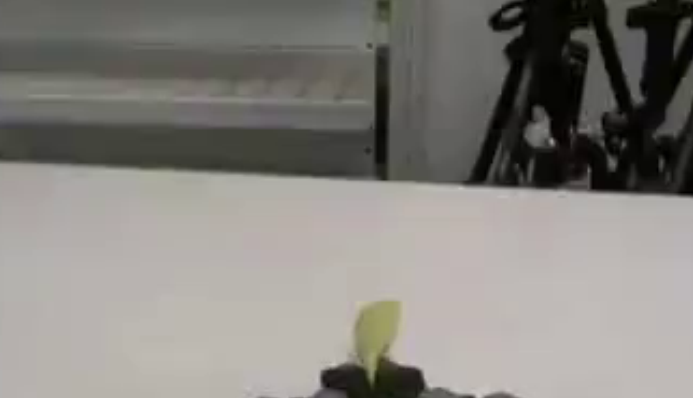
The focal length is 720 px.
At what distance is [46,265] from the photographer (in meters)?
0.424

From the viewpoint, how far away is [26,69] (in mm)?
1219

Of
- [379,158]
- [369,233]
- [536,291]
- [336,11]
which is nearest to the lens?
[536,291]

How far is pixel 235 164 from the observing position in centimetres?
141.0

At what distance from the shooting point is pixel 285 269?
41.4 cm

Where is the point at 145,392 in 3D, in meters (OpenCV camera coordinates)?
(-0.088, 0.084, 0.308)

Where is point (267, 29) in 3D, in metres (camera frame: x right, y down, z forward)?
(-0.146, -0.314, 1.339)

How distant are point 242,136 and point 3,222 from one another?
2.995ft

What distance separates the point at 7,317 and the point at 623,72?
100.6 cm

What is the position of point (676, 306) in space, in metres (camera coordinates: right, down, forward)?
(0.174, 0.057, 0.369)

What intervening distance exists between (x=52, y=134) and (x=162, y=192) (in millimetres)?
1033

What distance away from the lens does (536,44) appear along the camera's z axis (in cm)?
100.5

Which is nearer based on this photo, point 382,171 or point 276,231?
point 276,231

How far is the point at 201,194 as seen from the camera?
20.63 inches

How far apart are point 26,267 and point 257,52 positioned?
940 mm

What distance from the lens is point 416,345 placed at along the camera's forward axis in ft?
1.111

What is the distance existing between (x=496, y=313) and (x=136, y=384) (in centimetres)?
18.0

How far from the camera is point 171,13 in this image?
1356 millimetres

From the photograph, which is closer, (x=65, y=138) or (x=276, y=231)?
(x=276, y=231)

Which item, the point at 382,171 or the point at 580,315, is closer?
the point at 580,315

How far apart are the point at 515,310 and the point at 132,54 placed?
1.095m

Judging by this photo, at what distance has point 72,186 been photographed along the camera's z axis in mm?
546

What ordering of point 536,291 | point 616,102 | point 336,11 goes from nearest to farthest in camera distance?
1. point 536,291
2. point 616,102
3. point 336,11
